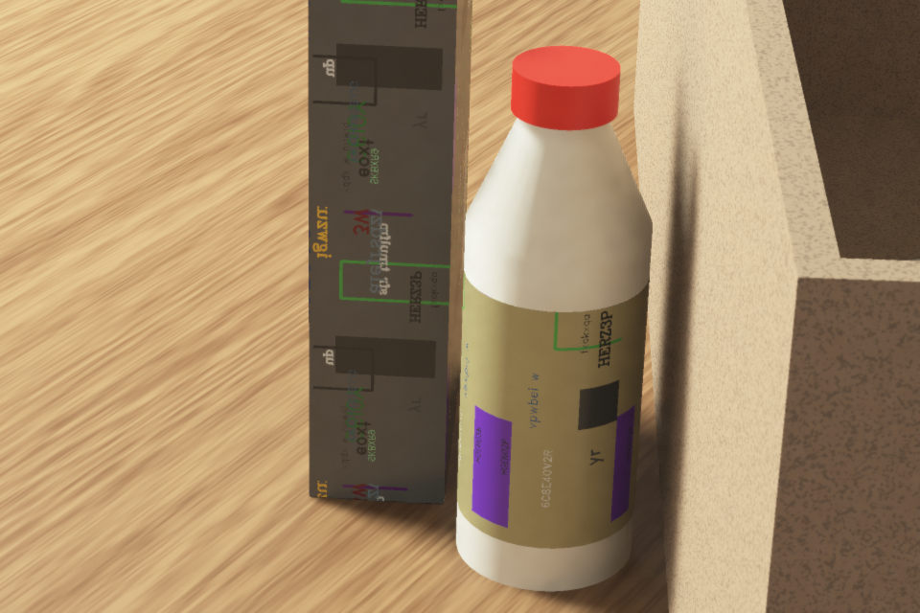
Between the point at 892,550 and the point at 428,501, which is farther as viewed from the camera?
the point at 428,501

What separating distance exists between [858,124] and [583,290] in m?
0.387

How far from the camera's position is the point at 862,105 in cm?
106.4

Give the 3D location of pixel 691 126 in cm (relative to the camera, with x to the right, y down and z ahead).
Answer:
(6.6, -5.1, 72.3)

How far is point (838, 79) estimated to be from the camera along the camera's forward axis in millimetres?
1059

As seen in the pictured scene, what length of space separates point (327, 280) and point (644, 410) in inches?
5.59

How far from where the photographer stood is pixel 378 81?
2.378 ft

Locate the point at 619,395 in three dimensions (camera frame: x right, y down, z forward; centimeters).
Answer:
(4.6, 2.5, 72.6)

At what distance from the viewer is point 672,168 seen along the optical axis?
2.631 feet

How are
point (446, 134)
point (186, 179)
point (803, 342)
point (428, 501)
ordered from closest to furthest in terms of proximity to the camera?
point (803, 342), point (446, 134), point (428, 501), point (186, 179)

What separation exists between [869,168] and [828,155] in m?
0.019

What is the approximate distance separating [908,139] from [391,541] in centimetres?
37.2

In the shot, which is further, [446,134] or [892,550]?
[446,134]

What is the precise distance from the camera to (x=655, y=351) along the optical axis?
0.852 m

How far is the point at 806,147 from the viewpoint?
1.620 ft

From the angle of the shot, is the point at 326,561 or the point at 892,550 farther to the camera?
the point at 326,561

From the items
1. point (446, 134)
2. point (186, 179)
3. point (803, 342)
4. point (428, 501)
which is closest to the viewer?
point (803, 342)

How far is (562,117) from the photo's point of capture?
0.691 meters

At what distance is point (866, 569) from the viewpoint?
470mm

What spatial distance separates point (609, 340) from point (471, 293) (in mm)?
42

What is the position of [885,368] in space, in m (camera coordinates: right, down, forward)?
(0.076, 0.011, 0.451)

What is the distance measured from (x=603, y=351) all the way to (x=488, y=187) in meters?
0.056

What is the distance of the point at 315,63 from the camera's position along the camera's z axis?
724 mm
